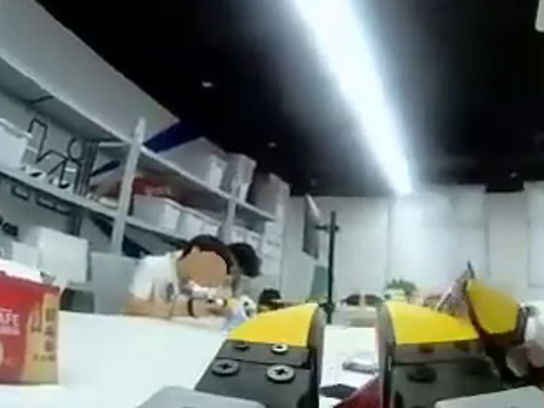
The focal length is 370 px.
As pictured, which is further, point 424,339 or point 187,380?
point 187,380

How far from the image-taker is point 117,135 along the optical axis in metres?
2.623

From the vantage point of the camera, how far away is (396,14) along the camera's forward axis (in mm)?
2126

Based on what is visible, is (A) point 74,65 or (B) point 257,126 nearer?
(A) point 74,65

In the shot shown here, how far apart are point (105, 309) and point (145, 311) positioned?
14.43 inches

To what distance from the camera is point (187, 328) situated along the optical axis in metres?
1.386

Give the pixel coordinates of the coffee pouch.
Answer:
(360, 400)

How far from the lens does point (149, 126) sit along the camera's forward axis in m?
3.677

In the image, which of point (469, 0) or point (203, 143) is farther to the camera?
point (203, 143)

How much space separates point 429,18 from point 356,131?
188.1 cm

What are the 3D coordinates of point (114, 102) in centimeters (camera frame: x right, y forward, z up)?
(-153.9, 318.9, 87.0)

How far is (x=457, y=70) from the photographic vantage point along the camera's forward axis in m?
2.547

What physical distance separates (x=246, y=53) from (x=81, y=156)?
168.2 cm

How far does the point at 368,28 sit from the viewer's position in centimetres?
231.7

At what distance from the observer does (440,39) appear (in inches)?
88.54

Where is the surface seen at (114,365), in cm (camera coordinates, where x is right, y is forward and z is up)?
(-36.0, 70.0, -35.7)

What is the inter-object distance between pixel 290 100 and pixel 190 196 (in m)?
1.445

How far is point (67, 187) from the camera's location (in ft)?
9.098
